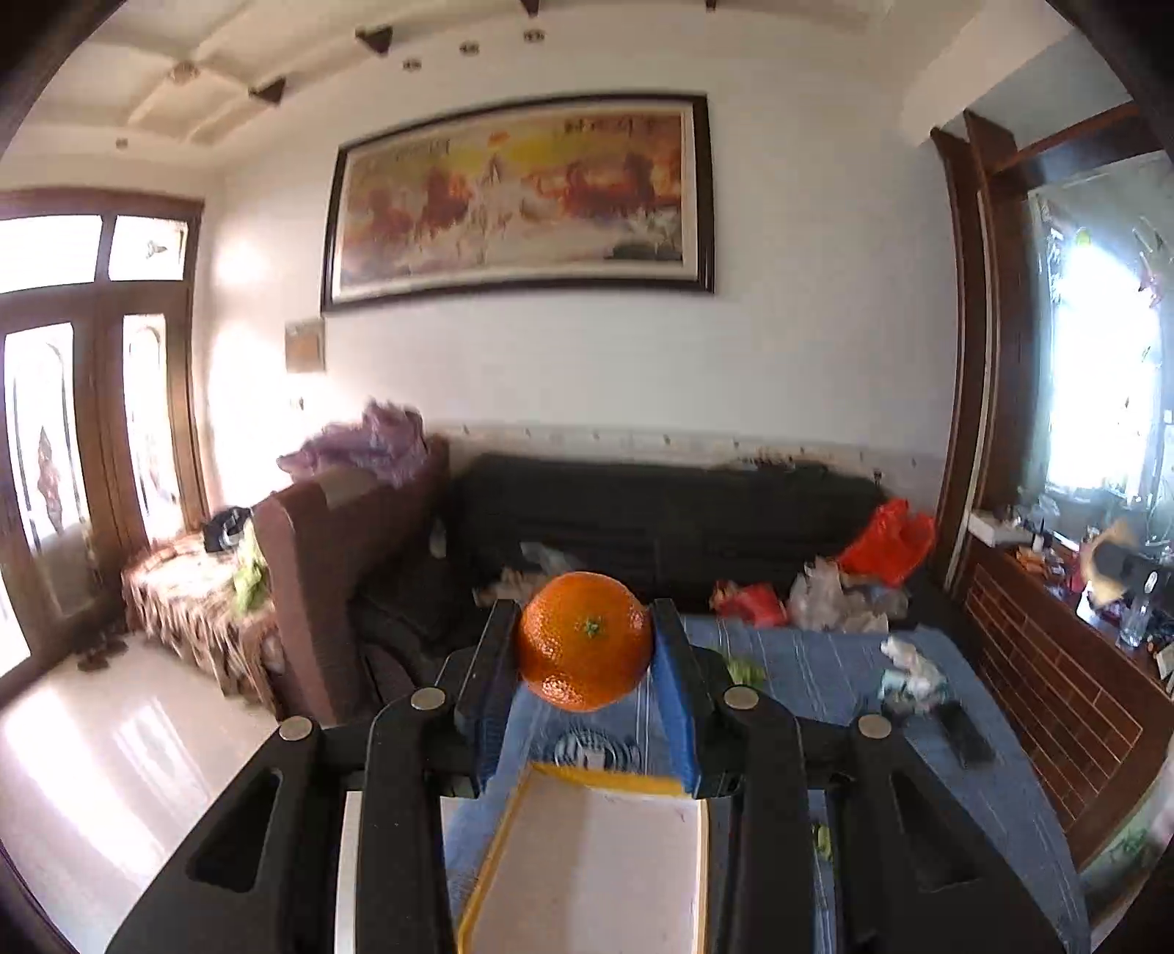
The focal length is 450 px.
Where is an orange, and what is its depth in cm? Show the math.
Position in the image: (585, 634)
Edges: (534, 692), (632, 594)
Size in the image = √((632 − 534)² + (692 − 594)²) = 139 px
True size ≈ 3.5 cm
Distance from the camera = focal length × true size ÷ size in the image = 450 × 3.5 ÷ 139 = 11.3 cm
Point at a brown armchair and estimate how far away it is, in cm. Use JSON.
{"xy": [323, 531], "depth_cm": 121.6}
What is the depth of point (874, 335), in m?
1.588
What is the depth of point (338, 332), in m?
1.985
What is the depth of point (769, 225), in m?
1.543
